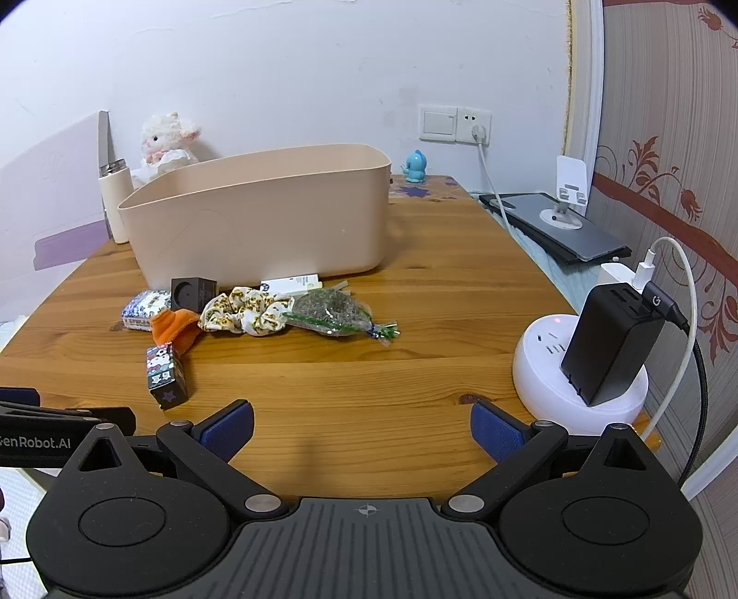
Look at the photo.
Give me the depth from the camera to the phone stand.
603 mm
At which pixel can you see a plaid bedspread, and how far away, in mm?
not visible
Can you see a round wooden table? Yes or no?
no
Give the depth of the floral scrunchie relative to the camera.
278 mm
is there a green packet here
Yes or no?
yes
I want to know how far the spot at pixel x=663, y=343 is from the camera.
492 mm
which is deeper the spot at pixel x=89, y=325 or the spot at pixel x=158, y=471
the spot at pixel x=89, y=325
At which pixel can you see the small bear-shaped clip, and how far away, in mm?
not found
